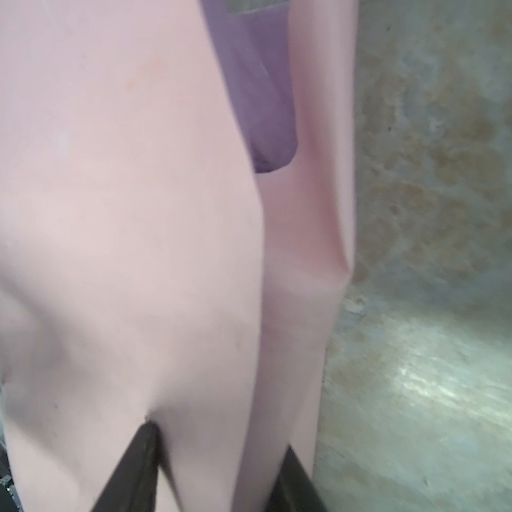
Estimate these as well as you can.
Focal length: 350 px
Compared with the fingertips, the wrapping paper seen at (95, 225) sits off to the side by 1.1 in to the left.
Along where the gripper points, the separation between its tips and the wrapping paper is 0.3 in.
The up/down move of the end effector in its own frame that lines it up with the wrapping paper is 2.2 in up.
